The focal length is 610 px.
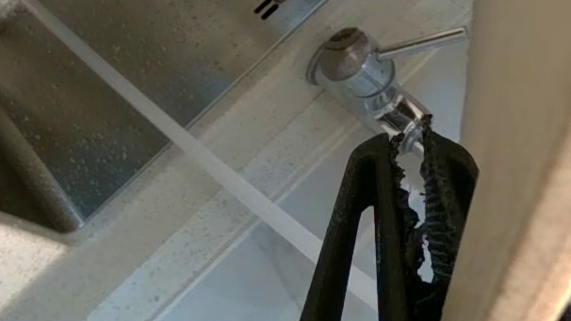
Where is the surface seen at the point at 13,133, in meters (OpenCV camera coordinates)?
(-0.208, -0.021, 0.494)

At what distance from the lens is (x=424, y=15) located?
23.15 inches

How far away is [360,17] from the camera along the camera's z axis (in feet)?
1.749

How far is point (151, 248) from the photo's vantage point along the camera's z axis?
0.538 meters

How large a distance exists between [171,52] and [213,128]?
0.072 meters

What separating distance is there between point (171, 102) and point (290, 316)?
20.3 centimetres

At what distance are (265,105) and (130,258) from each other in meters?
0.171

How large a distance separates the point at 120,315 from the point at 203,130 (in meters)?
0.182

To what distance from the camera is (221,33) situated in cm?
50.3

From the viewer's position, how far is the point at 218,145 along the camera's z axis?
1.674 ft

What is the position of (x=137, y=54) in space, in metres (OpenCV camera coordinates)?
(-0.117, -0.085, 0.505)

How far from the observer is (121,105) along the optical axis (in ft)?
1.620

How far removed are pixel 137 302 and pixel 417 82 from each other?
0.321 meters

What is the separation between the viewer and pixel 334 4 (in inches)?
19.91

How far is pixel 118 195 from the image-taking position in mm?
476

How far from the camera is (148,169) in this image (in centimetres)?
48.0

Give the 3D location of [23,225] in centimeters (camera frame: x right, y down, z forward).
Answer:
(-17.2, 4.3, 41.9)

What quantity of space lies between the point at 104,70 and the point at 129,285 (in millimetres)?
185
